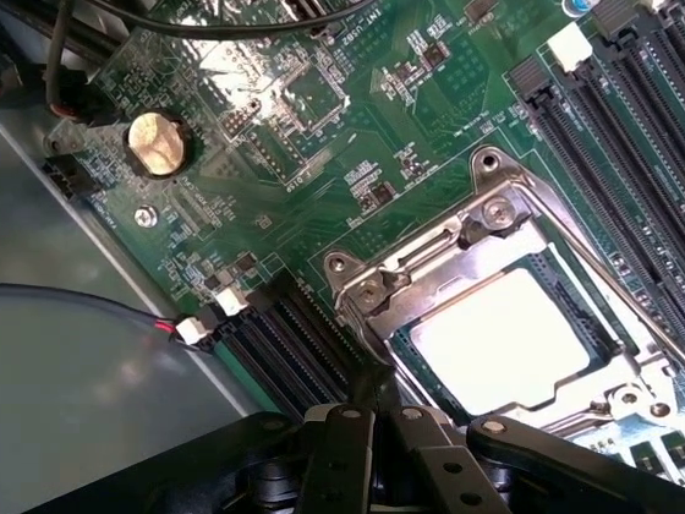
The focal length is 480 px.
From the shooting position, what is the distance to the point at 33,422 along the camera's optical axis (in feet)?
0.400

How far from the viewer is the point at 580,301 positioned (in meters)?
0.142

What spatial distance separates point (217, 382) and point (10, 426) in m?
0.073

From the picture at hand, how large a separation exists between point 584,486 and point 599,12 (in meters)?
0.096

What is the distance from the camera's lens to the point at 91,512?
7.5 centimetres

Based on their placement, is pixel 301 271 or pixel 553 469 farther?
pixel 301 271

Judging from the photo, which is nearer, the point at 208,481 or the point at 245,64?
the point at 208,481

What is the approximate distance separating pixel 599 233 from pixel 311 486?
10.5 centimetres

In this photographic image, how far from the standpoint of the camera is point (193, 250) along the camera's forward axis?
170mm

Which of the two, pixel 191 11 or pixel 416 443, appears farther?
pixel 191 11

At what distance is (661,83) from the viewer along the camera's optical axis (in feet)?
0.391

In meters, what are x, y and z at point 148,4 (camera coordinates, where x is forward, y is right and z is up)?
(0.160, -0.066, 0.086)

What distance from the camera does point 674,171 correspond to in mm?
126

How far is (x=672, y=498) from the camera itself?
0.262 ft

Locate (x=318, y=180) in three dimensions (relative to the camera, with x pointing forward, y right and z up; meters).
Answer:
(0.151, -0.008, 0.024)

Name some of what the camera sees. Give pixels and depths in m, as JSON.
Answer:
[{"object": "cpu", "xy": [499, 337], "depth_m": 0.147}, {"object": "metal-framed socket", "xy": [432, 261], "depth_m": 0.145}, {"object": "coin battery", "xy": [157, 142], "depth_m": 0.153}]

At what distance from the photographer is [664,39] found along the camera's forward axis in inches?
4.47

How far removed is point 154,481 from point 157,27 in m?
0.101
